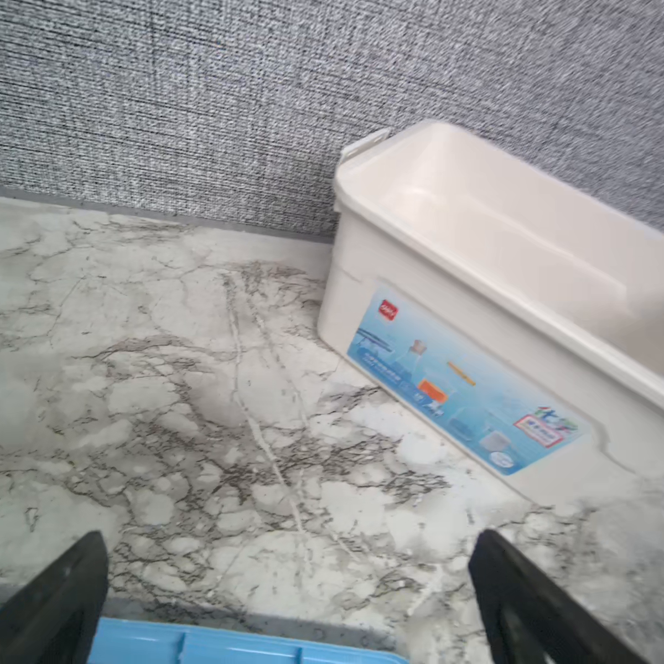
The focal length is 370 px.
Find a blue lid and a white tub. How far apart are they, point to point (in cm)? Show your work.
Blue lid: pixel (130, 642), depth ≈ 22.5 cm
White tub: pixel (572, 337), depth ≈ 22.6 cm
Offset across the image ≈ 32.0 cm
Depth offset = 22.6 − 22.5 = 0.1 cm
Distance = √(offset across the image² + depth offset²) = √(32.0² + 0.1²) = 32.0 cm
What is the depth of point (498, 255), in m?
0.429
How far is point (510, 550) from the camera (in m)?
0.077
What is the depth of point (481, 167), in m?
0.402
